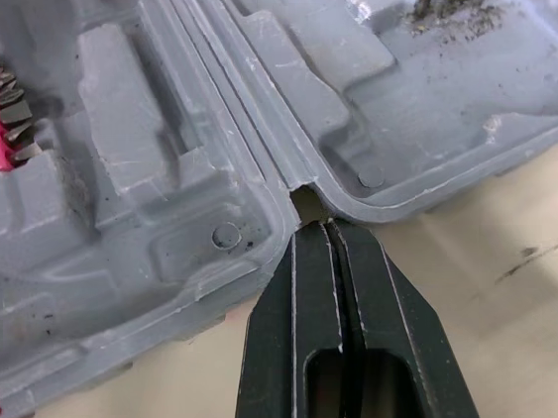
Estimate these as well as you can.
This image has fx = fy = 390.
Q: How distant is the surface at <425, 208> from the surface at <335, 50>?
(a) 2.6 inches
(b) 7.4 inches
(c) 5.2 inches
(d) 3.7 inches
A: a
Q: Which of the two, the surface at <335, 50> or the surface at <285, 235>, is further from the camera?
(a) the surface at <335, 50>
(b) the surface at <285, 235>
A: a
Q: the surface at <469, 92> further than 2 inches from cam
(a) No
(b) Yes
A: b
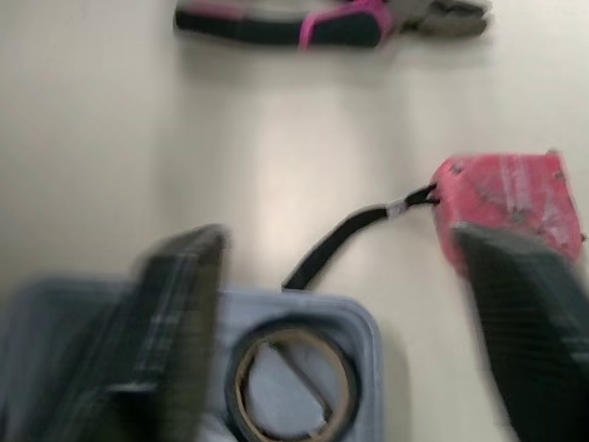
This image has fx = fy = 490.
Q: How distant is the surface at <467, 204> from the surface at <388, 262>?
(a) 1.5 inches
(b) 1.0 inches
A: a
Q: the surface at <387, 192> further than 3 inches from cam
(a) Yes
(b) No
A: a
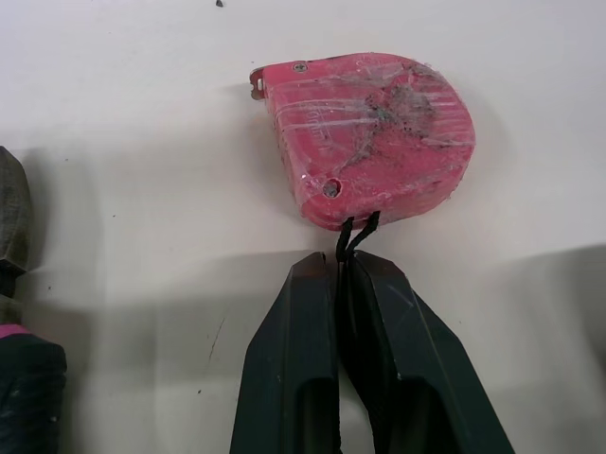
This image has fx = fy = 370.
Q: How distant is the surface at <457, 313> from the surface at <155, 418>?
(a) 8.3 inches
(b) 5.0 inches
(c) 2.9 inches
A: c
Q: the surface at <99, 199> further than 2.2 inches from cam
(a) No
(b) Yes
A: b
